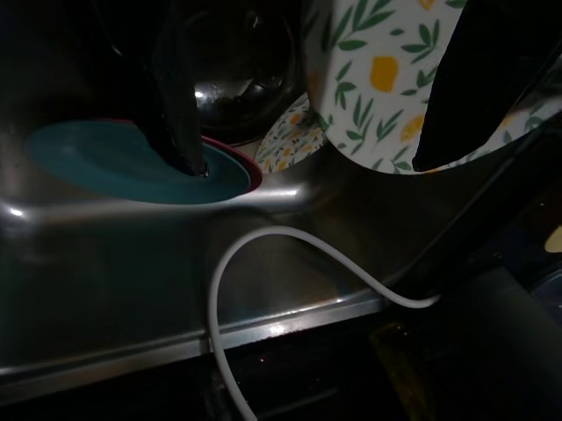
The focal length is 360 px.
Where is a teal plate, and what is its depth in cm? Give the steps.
Pixel: (124, 162)
Opposite edges: (28, 139), (253, 188)
Size in pixels = sqrt((253 - 28)^2 + (188 - 139)^2) = 230 px
True size ≈ 18.8 cm
Distance from the camera = focal length * true size / size in pixels = 360 * 18.8 / 230 = 29.4 cm
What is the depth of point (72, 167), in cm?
29.4
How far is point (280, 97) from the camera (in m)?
0.33
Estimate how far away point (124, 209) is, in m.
0.38
